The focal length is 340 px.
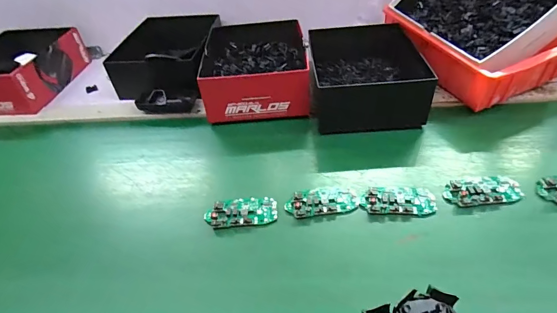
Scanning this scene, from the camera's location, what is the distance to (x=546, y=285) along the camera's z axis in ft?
1.181

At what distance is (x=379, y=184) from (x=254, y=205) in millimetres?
181

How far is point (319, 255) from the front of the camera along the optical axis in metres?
0.424

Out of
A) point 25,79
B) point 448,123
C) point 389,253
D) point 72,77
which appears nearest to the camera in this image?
point 389,253

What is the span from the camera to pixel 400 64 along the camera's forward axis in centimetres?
69.9

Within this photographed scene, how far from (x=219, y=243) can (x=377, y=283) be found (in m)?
0.205

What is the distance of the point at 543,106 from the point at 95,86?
0.904m

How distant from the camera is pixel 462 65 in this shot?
21.83 inches

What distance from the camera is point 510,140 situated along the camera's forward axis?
0.559m

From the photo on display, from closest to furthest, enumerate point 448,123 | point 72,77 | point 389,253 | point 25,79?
point 389,253 < point 448,123 < point 25,79 < point 72,77

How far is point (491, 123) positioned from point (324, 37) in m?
0.359

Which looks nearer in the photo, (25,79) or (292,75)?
(292,75)

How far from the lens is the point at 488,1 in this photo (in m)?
0.592

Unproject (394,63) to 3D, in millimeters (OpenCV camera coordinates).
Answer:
(239, -192, 705)

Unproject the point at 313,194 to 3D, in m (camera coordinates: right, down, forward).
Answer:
(0.049, 0.054, 0.480)

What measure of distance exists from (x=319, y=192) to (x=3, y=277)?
0.716m

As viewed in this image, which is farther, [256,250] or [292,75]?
[292,75]

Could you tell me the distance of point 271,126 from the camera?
2.107 ft

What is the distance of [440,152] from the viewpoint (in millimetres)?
528

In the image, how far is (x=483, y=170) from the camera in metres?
0.496

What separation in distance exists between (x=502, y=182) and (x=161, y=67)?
1.941ft

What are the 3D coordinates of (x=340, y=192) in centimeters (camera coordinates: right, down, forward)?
(8.8, 5.1, 48.6)

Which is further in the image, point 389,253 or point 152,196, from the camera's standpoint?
point 152,196
